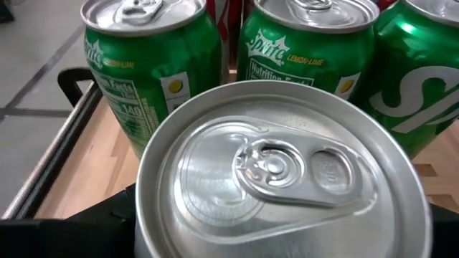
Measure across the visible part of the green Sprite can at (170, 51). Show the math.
Physical size: about 6.2 cm
Opposite edges: (99, 85), (217, 30)
Size in the image = sqrt((217 - 99)^2 + (85 - 30)^2) = 130 px
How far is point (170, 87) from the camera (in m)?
0.10
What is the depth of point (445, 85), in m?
0.11
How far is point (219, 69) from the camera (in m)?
0.12
